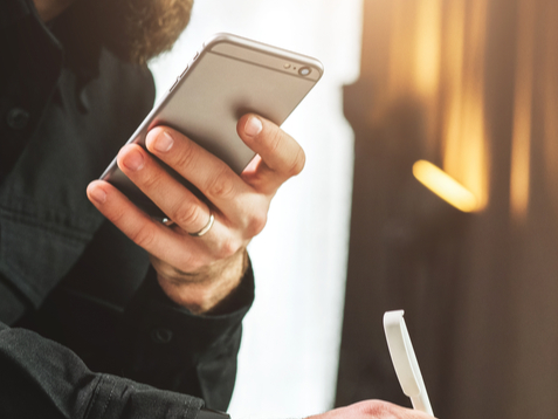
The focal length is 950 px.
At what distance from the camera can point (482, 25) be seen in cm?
201

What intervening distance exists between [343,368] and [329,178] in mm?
404

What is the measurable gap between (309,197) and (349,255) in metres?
0.15

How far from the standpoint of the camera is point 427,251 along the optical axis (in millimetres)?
1978

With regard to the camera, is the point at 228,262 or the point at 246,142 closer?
the point at 246,142

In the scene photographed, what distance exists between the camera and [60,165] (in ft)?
4.14

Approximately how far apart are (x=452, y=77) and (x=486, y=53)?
0.09 meters

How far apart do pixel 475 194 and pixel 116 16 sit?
0.90 metres

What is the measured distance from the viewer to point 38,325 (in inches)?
48.4

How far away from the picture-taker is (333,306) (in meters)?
2.00

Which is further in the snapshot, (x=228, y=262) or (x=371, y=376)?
(x=371, y=376)

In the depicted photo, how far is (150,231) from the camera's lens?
892mm

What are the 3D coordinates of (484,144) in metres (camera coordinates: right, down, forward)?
(0.43, -0.14, 1.96)

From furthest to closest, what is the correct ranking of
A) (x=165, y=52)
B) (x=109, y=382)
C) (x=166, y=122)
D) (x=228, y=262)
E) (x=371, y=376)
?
(x=371, y=376)
(x=165, y=52)
(x=228, y=262)
(x=166, y=122)
(x=109, y=382)

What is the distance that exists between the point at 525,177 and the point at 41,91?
1067mm

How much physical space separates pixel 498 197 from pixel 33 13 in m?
1.11

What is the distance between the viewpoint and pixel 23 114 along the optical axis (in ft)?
3.62

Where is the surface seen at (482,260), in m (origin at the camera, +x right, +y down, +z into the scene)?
(0.42, 0.10, 1.90)

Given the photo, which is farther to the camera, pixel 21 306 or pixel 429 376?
pixel 429 376

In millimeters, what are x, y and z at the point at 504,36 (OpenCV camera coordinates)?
(475, -365, 1973)

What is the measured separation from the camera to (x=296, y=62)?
75 cm

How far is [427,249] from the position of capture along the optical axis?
1.98 meters

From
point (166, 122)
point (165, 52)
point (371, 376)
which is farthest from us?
point (371, 376)
